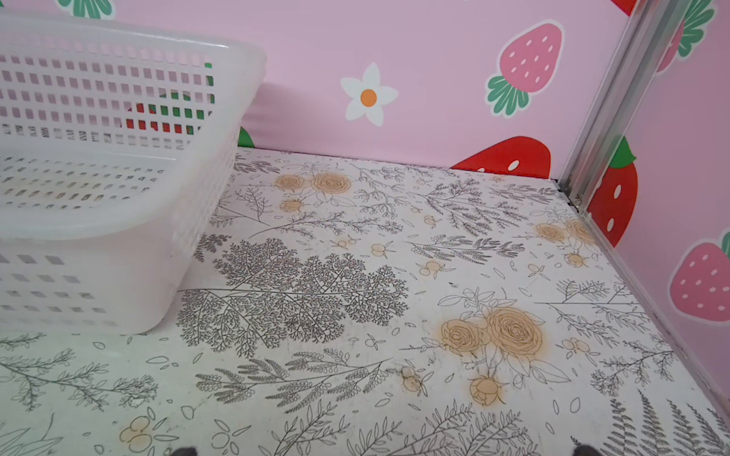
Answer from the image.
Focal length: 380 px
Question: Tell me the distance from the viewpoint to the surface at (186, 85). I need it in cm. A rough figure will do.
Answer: 36 centimetres

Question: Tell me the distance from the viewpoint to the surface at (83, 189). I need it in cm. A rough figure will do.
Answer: 33 centimetres

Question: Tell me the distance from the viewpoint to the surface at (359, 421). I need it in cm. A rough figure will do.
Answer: 20 centimetres

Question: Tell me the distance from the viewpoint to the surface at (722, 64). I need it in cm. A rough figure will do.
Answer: 32 centimetres

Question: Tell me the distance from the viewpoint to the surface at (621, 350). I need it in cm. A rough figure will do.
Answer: 26 centimetres

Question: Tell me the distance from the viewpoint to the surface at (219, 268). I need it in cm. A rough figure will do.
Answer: 28 centimetres

